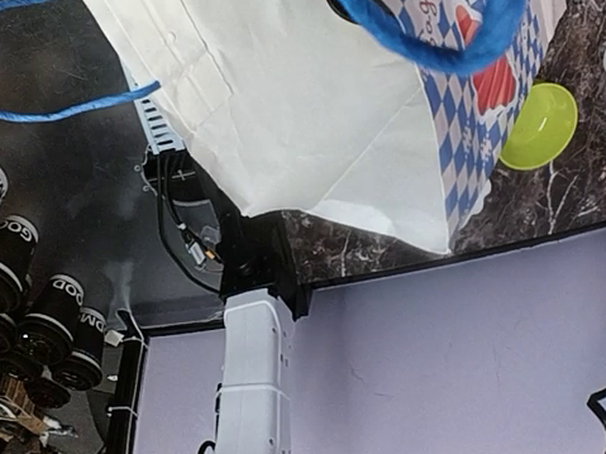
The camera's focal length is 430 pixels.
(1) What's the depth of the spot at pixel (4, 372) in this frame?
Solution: Approximately 57.2 cm.
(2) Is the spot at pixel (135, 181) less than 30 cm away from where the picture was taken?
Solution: No.
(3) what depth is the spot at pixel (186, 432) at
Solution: Approximately 57.6 cm.
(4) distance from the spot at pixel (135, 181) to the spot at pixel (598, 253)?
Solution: Approximately 76.4 cm.
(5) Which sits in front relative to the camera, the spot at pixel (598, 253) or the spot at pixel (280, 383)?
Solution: The spot at pixel (280, 383).
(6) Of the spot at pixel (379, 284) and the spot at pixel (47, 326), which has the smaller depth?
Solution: The spot at pixel (47, 326).
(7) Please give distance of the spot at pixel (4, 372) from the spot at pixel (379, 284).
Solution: Approximately 65.1 cm.
